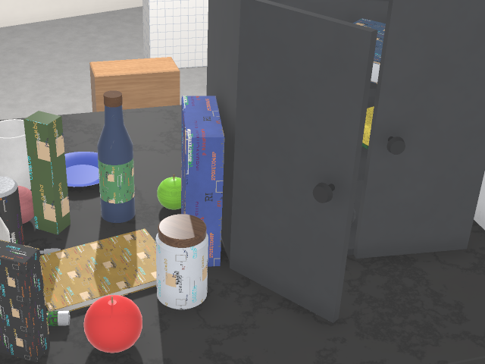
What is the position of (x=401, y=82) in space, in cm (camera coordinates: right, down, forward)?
(23.3, -14.6, 110.0)

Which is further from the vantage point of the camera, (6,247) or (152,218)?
(152,218)

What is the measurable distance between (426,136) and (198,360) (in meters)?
0.48

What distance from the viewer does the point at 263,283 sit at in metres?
1.17

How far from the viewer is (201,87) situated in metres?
3.67

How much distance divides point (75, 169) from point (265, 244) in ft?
1.66

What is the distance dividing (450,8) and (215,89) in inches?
15.84

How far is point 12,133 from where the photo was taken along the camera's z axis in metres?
1.41

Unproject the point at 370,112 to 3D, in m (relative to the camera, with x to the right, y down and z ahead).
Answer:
(0.220, -0.119, 1.293)

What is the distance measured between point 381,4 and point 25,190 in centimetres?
70.2

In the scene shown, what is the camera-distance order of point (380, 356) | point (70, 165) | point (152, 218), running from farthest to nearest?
point (70, 165) > point (152, 218) > point (380, 356)

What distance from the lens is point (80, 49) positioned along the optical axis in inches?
159.57

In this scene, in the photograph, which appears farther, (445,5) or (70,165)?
(70,165)

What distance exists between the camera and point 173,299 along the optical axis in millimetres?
1104

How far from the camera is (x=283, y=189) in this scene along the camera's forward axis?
1.07m

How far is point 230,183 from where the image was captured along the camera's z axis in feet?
3.85

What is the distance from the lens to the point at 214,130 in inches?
44.20

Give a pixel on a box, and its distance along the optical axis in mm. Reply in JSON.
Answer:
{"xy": [48, 171], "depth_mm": 1218}
